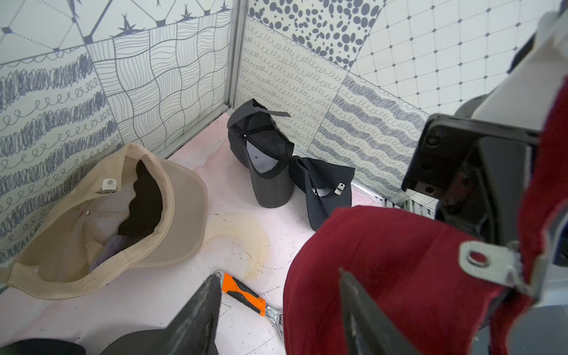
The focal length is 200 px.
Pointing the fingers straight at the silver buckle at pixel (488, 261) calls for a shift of 3.3 in right and 0.9 in up.
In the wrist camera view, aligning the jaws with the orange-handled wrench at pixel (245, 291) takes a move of 2.6 in left and 10.8 in down.
